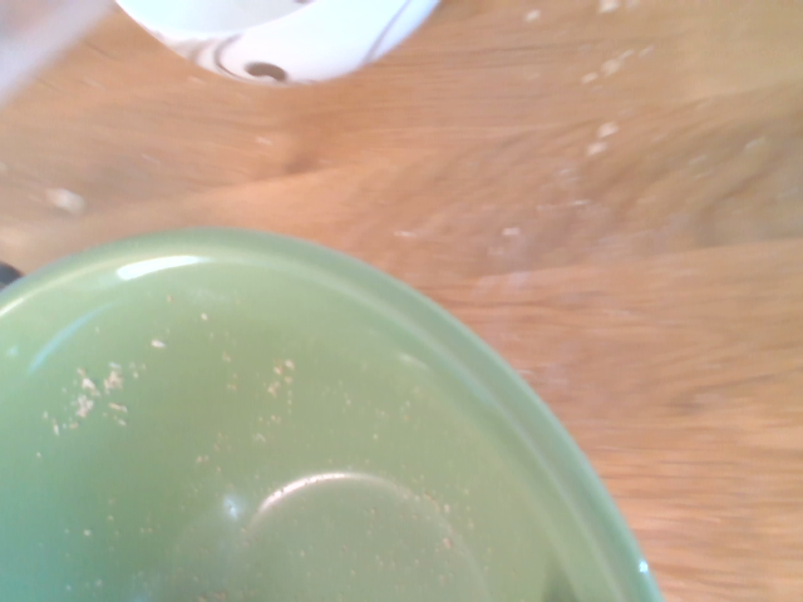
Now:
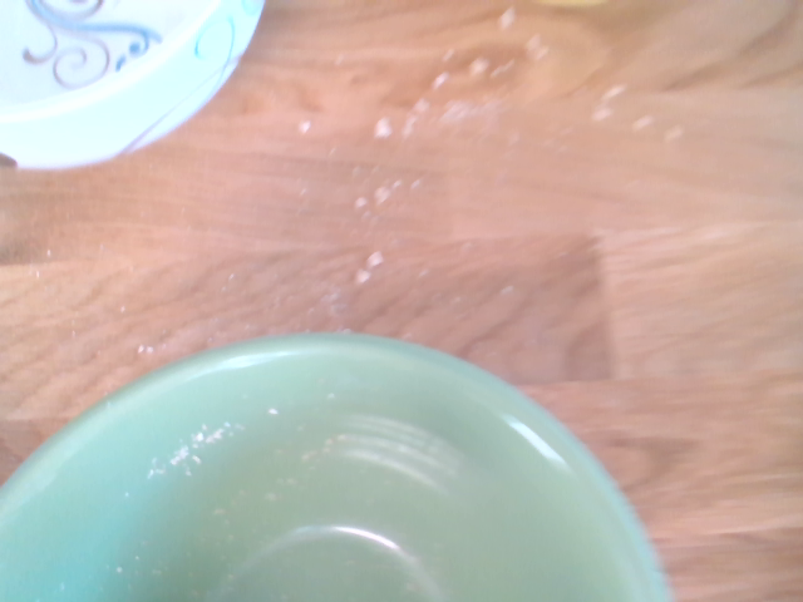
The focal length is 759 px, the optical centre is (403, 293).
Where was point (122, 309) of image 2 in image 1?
[382, 201]
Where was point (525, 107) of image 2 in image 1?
out of view
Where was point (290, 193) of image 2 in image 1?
[521, 80]
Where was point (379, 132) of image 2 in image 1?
[604, 7]
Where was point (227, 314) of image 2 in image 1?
[469, 197]
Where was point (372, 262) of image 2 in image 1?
[602, 133]
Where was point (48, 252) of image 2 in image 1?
[322, 161]
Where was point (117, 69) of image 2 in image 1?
out of view
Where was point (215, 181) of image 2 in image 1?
[453, 80]
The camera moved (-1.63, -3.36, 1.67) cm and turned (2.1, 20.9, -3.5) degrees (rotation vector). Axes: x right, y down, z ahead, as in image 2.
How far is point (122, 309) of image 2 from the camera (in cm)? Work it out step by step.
In image 1: (382, 201)
Lens distortion: small
Without the rotation = (382, 201) rotated by (-2.1, -20.9, 3.5) degrees = (95, 213)
Parallax in y = 213 − 309 = -96 px
Pixels from centre = 213 − 293 = -80 px
Depth = (focal length × move down − pixels from centre × move ahead) / parallax = (759 × (-3.36) − (-80) × 1.67) / (-96) = (-2550.24 − (-133.6)) / (-96) = -2416.64 / (-96) = 25.2 cm
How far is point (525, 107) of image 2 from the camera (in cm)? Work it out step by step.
In image 1: out of view, so can't triangulate
Estimated depth ≈ 27.4 cm
